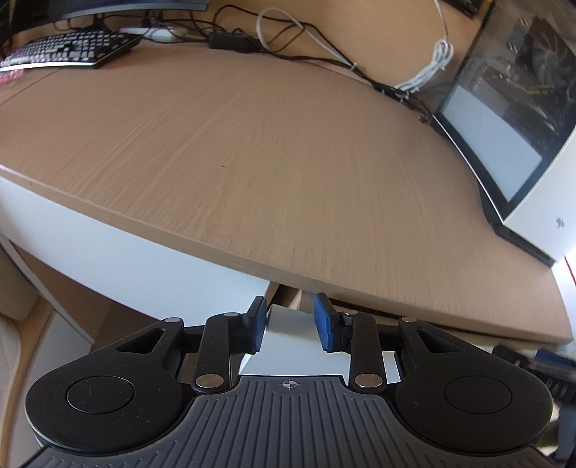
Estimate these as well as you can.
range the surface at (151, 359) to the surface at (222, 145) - 19.3 cm
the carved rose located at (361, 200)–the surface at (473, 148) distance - not found
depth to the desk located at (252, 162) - 21.1 cm
